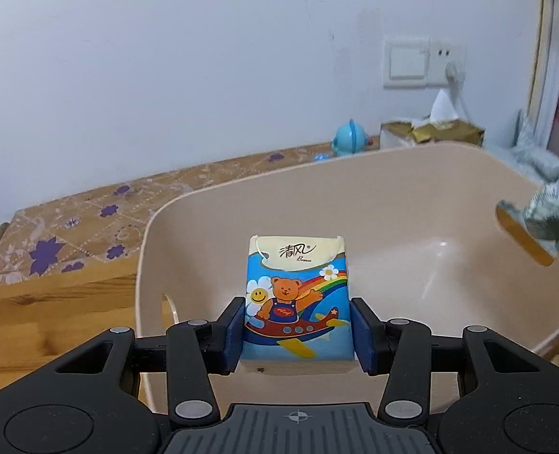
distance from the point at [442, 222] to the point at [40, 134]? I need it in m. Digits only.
0.575
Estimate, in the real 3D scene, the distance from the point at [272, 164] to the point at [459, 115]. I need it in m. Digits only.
0.387
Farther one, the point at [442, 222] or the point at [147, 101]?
point at [147, 101]
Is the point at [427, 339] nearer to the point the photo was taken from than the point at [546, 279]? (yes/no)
Yes
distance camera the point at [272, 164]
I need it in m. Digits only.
0.538
